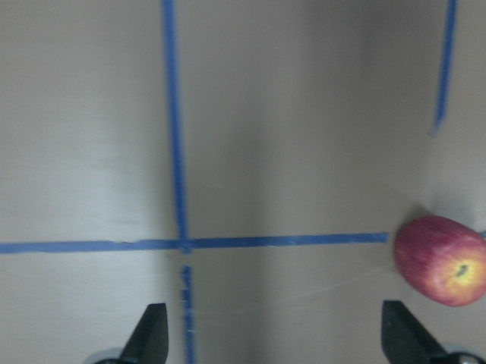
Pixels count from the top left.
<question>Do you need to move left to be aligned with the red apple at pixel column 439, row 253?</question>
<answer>no</answer>
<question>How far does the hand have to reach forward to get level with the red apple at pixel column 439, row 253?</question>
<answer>5.5 in forward.</answer>
